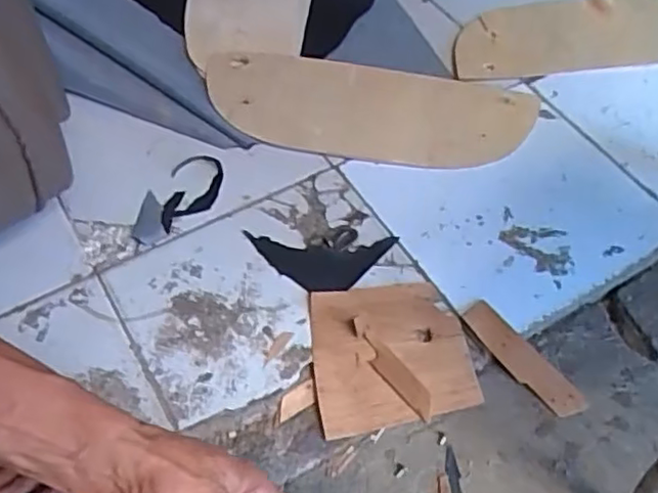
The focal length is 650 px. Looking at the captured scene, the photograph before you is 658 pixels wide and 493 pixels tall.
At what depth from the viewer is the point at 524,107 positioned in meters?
0.844

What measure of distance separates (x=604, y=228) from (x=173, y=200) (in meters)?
0.490

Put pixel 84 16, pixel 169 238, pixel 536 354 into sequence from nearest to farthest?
pixel 536 354 < pixel 169 238 < pixel 84 16

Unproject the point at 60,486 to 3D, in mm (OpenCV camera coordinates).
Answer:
(-155, 140, 378)

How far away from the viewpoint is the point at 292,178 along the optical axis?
775 mm

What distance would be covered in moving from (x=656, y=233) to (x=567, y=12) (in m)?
0.399

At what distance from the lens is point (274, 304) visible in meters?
0.677

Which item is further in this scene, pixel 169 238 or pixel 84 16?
pixel 84 16

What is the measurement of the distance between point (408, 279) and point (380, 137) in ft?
0.638

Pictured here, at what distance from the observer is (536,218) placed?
2.427ft

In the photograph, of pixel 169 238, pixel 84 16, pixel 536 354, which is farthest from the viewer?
pixel 84 16

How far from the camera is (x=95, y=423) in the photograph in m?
0.375

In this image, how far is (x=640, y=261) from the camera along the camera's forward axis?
71.1 cm

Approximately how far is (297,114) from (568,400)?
455 mm

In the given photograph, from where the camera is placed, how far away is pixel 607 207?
29.18 inches

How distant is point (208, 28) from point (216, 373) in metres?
0.519

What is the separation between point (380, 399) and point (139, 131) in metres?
0.443

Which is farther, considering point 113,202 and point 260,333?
point 113,202

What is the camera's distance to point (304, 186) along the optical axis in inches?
30.31

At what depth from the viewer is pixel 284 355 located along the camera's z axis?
2.114ft

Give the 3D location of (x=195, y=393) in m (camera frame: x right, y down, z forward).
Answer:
(-0.126, 0.142, 0.622)

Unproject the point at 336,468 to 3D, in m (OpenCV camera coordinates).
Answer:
(0.007, 0.205, 0.589)

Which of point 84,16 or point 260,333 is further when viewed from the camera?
point 84,16
